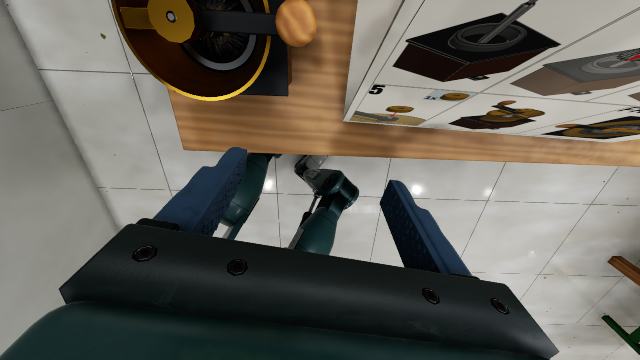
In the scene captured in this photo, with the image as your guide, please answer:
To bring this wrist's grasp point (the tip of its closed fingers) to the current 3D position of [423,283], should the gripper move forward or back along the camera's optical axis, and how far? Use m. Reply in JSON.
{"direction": "back", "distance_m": 0.087}

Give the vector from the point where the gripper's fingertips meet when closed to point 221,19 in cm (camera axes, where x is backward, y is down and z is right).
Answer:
(-1.9, -11.5, -7.0)

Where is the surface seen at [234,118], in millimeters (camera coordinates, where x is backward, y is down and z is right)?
(-358, -93, -130)

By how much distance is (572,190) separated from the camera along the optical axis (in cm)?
133.3

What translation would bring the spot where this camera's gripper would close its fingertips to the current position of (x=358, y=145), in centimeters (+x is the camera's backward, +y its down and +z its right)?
(-22.5, -5.4, 6.3)

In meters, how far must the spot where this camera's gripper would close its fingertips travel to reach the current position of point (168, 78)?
0.168

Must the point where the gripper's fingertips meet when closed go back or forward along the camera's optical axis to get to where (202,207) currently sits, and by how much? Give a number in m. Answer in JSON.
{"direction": "back", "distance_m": 0.063}

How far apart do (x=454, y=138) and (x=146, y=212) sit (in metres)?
1.664

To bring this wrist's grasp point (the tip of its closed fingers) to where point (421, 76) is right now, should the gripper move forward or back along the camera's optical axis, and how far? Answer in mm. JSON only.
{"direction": "forward", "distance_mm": 42}

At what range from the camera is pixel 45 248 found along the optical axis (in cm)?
108.9

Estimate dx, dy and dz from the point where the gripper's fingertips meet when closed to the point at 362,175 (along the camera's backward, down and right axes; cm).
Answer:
(-113.9, -2.3, 23.4)

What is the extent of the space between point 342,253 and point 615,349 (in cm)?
285.9

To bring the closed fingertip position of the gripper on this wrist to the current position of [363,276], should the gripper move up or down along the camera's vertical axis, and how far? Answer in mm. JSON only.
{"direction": "down", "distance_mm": 27}

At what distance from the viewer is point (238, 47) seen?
23.7 cm

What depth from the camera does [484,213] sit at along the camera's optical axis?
1.416 metres

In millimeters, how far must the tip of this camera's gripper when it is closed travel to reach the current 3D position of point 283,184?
1188

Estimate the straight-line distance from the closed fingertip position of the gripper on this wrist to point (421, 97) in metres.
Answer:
0.159

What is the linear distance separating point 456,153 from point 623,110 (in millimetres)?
171

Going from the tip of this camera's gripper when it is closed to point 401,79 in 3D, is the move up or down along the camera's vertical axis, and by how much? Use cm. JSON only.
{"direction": "up", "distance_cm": 8.5}

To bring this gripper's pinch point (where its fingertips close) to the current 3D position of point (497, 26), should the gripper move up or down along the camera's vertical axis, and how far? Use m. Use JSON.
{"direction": "up", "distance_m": 0.084}
